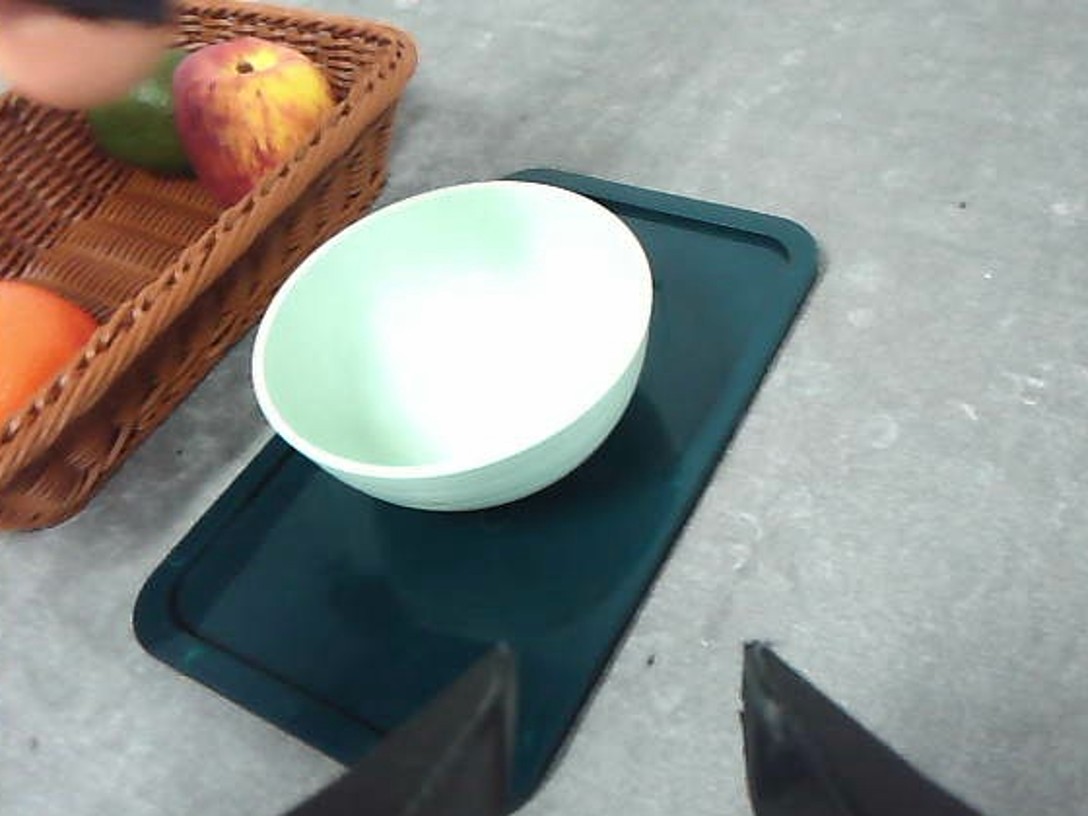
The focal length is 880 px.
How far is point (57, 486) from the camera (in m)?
0.33
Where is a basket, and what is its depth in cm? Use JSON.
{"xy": [173, 272], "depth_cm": 32.9}
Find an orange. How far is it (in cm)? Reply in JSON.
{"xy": [39, 331], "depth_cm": 33.0}
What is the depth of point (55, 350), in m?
0.33
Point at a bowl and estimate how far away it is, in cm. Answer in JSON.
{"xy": [449, 350], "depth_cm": 34.2}
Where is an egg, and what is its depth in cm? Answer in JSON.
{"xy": [70, 63], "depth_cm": 27.6}
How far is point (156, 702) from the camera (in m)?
0.29
